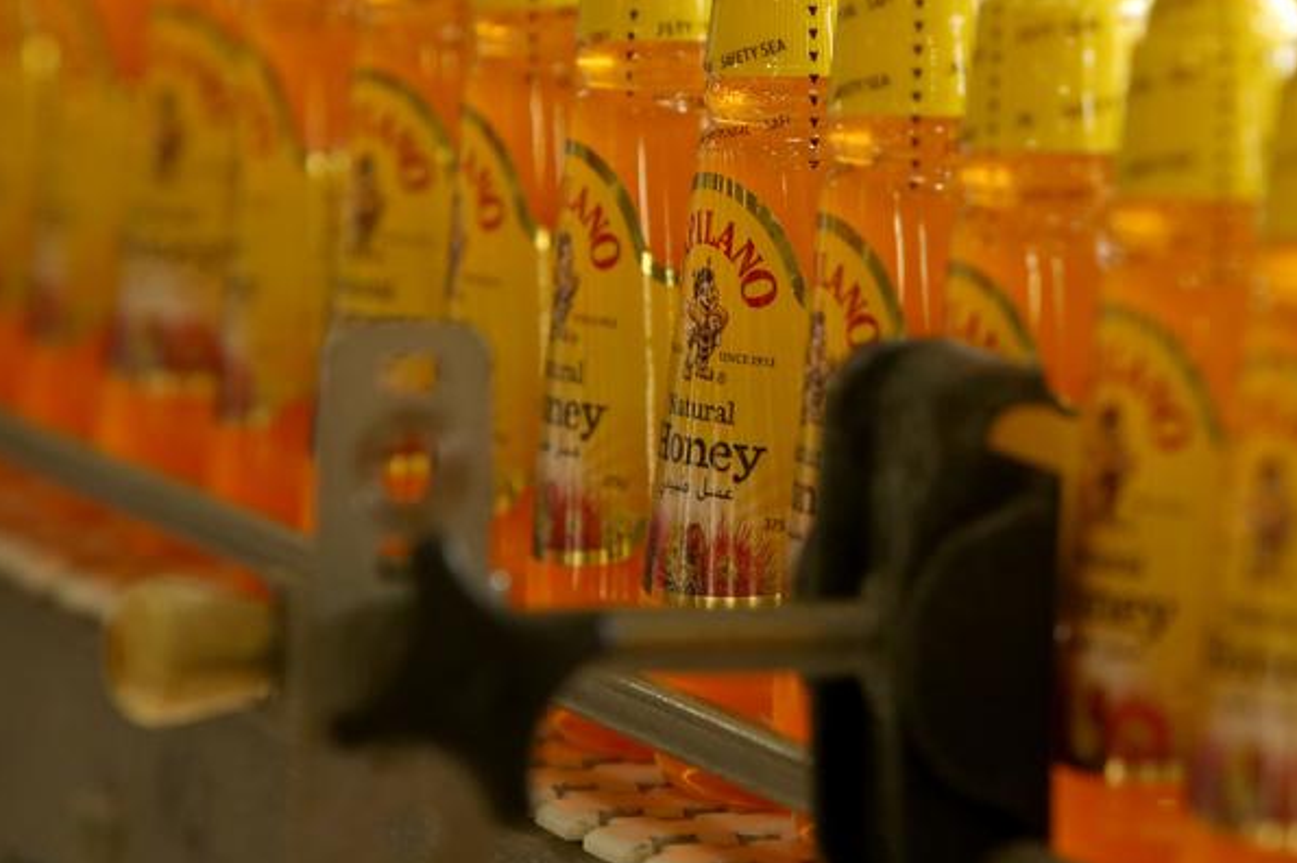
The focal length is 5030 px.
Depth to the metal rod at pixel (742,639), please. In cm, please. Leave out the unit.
86.7

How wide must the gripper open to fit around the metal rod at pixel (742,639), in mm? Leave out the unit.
10

